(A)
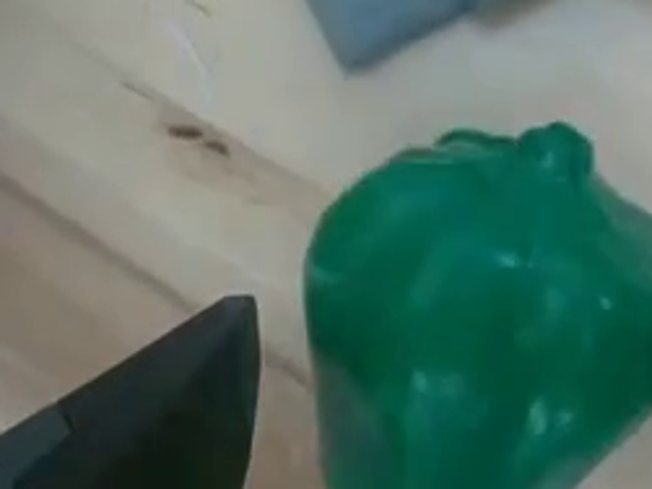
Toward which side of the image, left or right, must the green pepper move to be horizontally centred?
Left.
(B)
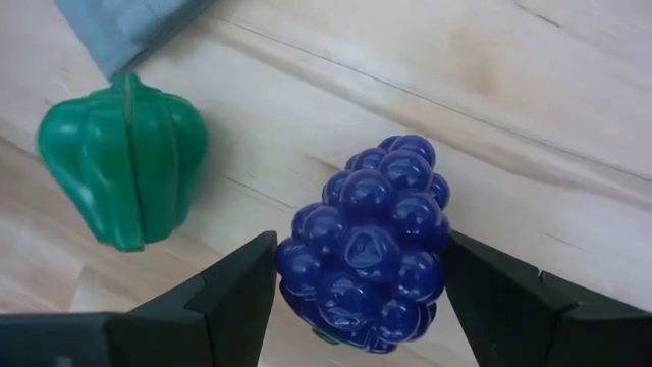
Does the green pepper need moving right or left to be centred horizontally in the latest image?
Right.
